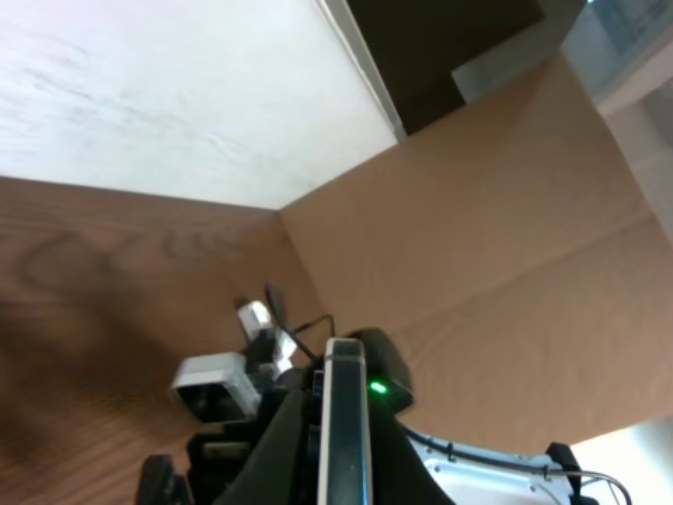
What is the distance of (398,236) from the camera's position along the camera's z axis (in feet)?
3.659

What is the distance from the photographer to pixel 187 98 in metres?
0.451

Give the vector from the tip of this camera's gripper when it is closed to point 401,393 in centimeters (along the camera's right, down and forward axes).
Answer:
(5.5, 8.3, 28.2)

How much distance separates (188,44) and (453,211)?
0.806 m

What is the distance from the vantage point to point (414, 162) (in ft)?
3.581

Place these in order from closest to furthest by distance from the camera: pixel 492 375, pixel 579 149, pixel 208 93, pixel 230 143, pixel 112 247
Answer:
pixel 208 93
pixel 112 247
pixel 230 143
pixel 579 149
pixel 492 375

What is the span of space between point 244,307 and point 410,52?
0.657 m

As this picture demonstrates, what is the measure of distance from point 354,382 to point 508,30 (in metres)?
1.166

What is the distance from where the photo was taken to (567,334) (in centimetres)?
101.8

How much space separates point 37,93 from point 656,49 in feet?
8.448

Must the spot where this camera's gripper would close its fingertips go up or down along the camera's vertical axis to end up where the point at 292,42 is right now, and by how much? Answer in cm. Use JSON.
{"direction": "up", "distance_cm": 24.1}

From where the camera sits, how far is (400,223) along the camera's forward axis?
1112 millimetres

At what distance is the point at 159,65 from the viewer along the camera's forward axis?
384mm

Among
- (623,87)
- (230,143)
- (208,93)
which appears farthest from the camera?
(623,87)

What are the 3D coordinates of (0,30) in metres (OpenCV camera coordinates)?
(-0.215, -0.142, 0.289)

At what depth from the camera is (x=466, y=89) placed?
3.622ft

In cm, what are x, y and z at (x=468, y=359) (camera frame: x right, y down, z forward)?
(31.4, 25.5, 108.1)

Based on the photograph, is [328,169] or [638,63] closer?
[328,169]

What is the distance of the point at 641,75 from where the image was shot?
7.727 feet

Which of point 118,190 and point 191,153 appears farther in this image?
point 118,190

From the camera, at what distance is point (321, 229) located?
1.169 m

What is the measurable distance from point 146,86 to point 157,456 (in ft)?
0.996

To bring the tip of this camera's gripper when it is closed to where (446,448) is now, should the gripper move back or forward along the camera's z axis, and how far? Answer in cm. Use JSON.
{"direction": "forward", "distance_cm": 33.6}

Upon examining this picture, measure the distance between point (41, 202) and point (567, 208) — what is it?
97.6cm

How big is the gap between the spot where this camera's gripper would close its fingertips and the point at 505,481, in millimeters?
389

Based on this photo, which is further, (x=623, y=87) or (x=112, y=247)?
(x=623, y=87)

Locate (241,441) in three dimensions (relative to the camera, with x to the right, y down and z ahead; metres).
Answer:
(-0.065, 0.130, 0.313)
